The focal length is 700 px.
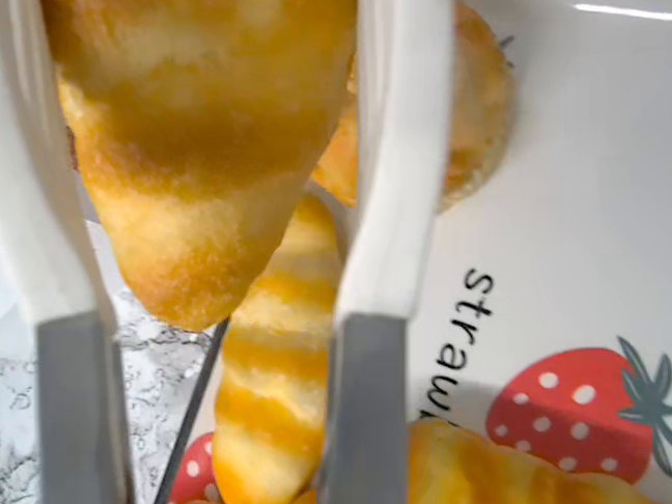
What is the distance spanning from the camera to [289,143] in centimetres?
12.0

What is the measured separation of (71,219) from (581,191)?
23.6 cm

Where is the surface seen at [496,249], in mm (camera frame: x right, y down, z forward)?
(61, -1, 288)

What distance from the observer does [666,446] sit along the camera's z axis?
9.88 inches

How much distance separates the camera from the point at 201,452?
0.319m

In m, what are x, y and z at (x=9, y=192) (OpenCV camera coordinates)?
(-0.037, -0.006, 0.074)

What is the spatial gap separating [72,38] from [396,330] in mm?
66

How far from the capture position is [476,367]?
28.2 centimetres

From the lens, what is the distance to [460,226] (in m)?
0.296

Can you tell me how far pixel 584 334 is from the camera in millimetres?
269

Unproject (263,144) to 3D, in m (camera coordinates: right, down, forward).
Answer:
(-0.013, -0.017, 0.118)

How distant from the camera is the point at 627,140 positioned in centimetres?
27.7

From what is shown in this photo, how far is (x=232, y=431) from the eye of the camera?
284mm

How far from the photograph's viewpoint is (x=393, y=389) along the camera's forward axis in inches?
2.83
